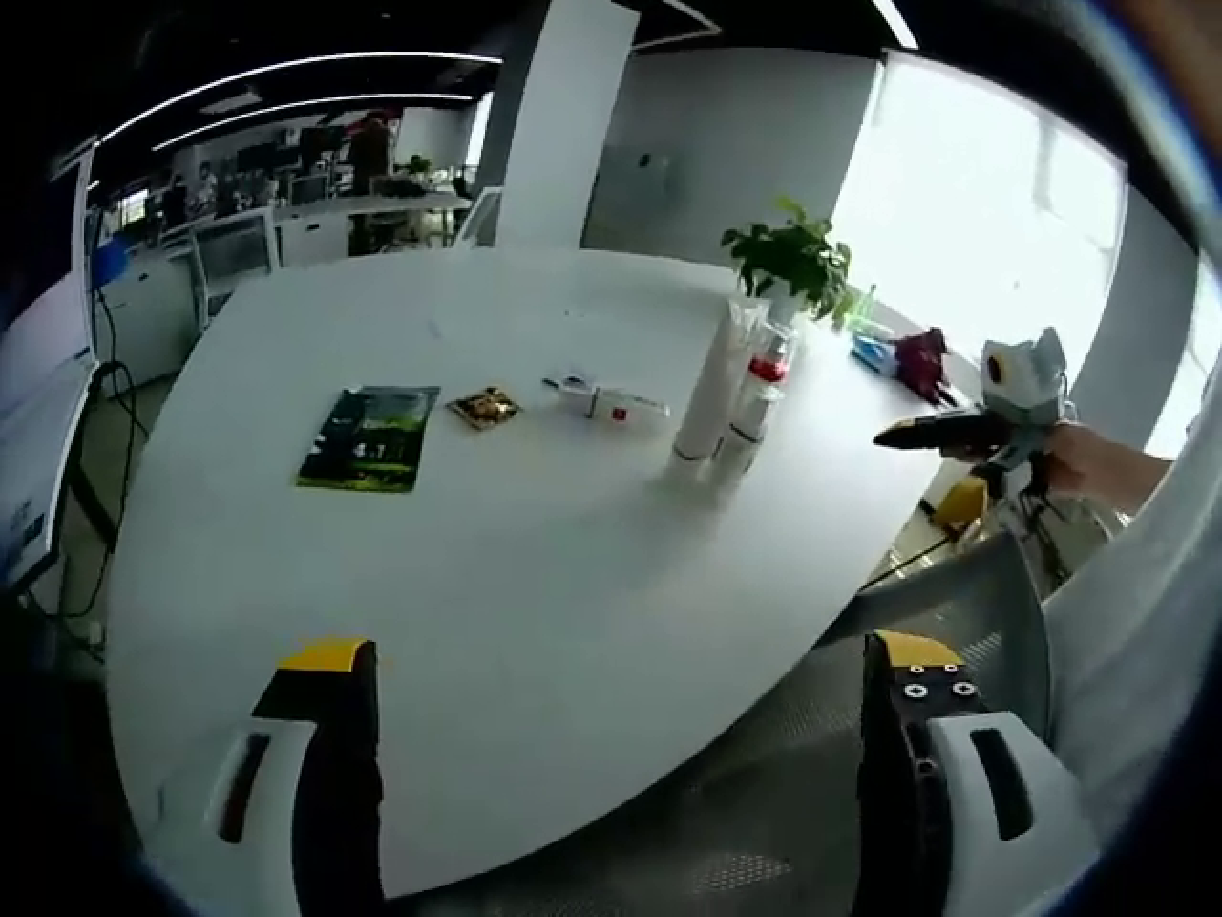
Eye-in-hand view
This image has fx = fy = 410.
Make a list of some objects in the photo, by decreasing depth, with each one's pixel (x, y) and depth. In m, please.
gray mesh chair: [478, 224]; 1.703 m
green potted plant: [799, 255]; 0.859 m
small gold packet: [489, 407]; 0.412 m
green packet: [371, 438]; 0.335 m
white bottle: [743, 436]; 0.329 m
white plastic tube: [713, 396]; 0.329 m

